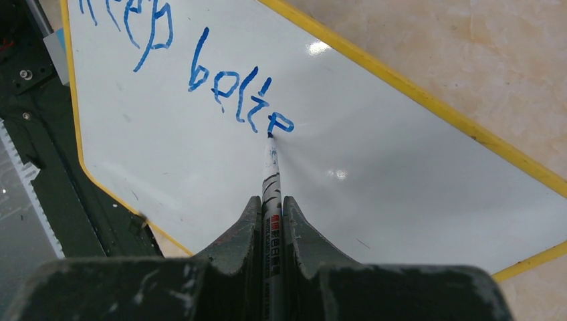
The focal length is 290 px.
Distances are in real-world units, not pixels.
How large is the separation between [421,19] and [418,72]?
0.062 metres

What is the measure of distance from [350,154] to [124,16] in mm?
175

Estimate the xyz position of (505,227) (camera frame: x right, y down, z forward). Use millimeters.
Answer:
(125, 37, 161)

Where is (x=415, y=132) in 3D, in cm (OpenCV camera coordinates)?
(7.0, -1.6, 15.4)

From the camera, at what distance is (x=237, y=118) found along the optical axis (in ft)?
0.643

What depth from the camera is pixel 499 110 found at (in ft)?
1.059

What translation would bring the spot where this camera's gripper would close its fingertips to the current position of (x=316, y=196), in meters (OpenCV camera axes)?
(0.027, 0.004, 0.054)

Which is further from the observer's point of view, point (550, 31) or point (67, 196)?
point (67, 196)

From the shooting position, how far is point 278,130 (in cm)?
18.7

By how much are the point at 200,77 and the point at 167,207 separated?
15.8 centimetres

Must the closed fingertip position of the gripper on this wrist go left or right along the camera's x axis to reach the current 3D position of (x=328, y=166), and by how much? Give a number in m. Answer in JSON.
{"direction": "right", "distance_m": 0.033}

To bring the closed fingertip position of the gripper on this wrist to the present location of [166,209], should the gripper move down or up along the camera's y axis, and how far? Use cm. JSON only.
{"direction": "down", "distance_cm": 2.8}

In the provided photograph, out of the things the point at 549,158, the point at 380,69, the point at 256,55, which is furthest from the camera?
the point at 549,158

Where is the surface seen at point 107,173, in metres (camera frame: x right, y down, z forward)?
(-0.189, 0.012, 0.308)

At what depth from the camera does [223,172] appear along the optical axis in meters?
0.230

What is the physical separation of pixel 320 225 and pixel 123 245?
28.6 centimetres

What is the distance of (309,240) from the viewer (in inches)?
3.50

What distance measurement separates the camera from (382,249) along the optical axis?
0.204 meters

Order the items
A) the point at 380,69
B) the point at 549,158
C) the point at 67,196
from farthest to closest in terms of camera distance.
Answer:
the point at 67,196
the point at 549,158
the point at 380,69

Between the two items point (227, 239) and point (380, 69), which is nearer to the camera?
point (227, 239)

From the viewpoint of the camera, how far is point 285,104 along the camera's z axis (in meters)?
0.176

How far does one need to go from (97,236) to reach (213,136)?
10.60 inches

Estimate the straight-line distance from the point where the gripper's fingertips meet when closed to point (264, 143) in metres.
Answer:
0.060

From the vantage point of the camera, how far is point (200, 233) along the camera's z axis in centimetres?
29.3

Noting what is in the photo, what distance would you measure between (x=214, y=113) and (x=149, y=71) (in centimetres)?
5.9

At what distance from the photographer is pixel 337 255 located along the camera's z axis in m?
0.077

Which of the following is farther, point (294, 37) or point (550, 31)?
point (550, 31)
